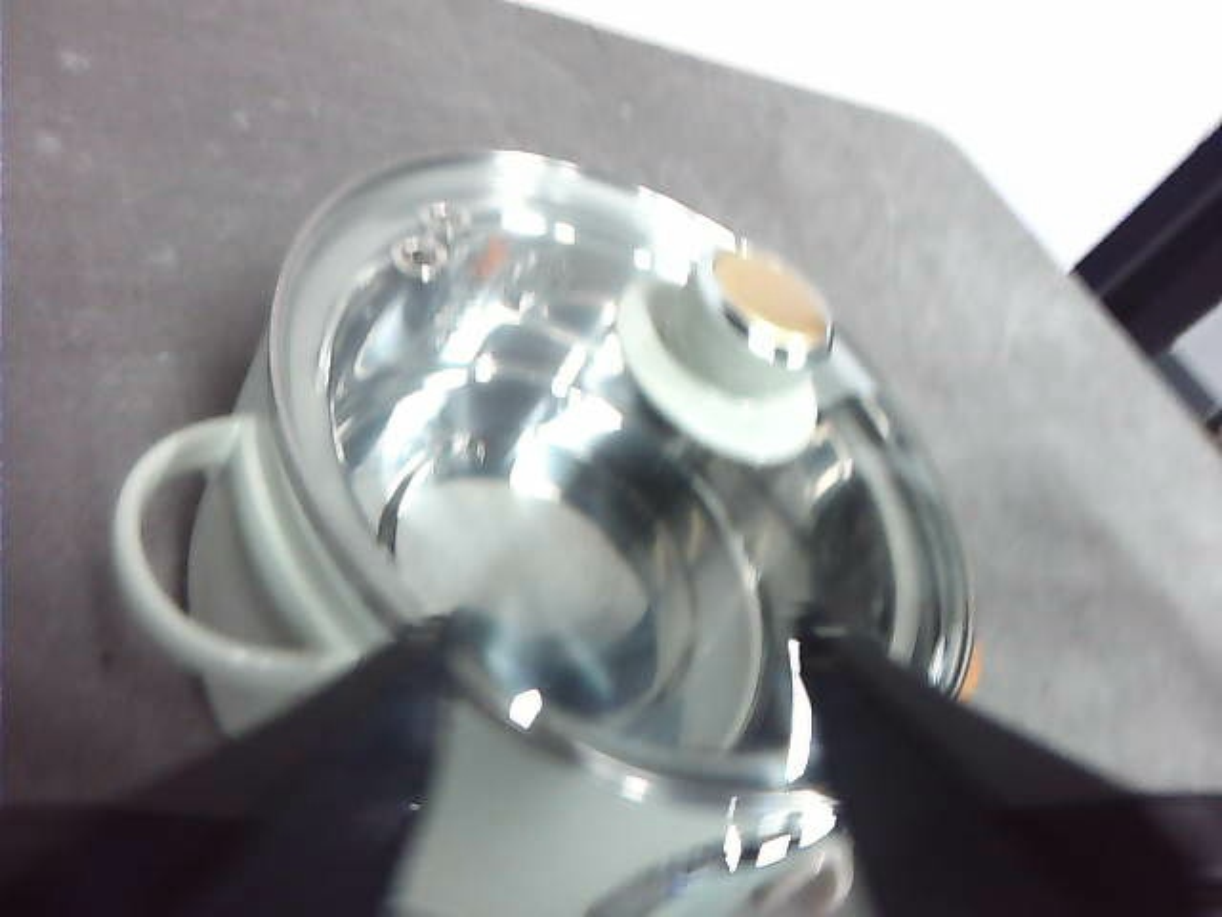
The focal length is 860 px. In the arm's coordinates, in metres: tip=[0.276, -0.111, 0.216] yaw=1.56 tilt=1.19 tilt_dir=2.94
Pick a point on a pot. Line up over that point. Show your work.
Pot: pixel (212, 575)
Spot straight below the gripper: below the image
Gap right in the image ≈ -0.069 m
Gap up in the image ≈ 0.079 m
Image right, in the arm's axes = (cos(yaw), sin(yaw)) = (cos(1.56), sin(1.56)) = (0.011, 1.000)
Image up, in the arm's axes = (-sin(yaw), cos(yaw)) = (-1.000, 0.011)
Move = gap right × image right + gap up × image up = -0.069 × (0.011, 1.000) + 0.079 × (-1.000, 0.011) = (-0.080, -0.068) m
New position = tip + move = (0.276, -0.111) + (-0.080, -0.068) = (0.196, -0.179) m
Distance to move = √((-0.080)² + (-0.068)²) = 0.105 m
Lined up already (within 0.02 m)? 0.105 ≥ 0.02, so no
